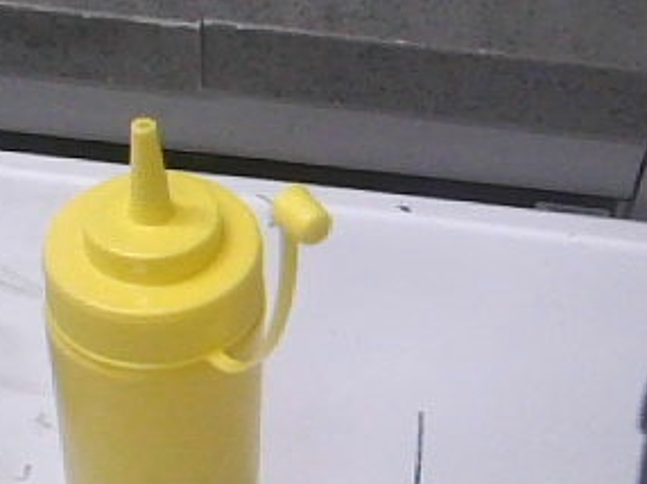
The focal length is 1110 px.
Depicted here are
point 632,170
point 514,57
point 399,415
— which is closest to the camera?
point 399,415

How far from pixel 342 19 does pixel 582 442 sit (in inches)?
8.82

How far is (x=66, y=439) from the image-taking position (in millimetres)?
326

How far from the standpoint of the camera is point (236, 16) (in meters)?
0.533

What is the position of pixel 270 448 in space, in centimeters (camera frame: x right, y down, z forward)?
(-2.2, 8.4, 45.7)

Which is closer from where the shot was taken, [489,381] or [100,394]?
[100,394]

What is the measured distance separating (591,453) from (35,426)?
8.99 inches

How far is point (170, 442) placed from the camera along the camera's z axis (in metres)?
0.312

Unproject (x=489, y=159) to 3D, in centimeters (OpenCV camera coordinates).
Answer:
(8.5, -4.2, 57.3)

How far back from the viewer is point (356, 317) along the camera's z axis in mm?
517

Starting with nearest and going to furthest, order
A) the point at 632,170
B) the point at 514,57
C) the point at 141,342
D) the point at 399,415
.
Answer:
the point at 141,342 < the point at 399,415 < the point at 514,57 < the point at 632,170

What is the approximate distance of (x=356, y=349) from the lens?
50.2 cm

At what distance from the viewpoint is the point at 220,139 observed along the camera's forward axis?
1.909ft

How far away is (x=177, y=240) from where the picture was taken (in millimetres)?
290

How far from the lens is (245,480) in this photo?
13.96 inches

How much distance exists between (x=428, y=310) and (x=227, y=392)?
22.7 centimetres

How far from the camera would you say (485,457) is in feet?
1.516

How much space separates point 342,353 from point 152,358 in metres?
0.216

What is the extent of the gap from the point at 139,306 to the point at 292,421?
7.69 inches

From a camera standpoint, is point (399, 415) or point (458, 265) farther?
point (458, 265)

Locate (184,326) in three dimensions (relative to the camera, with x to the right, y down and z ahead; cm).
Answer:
(-3.6, 2.2, 28.8)

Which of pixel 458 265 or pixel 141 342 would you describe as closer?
pixel 141 342
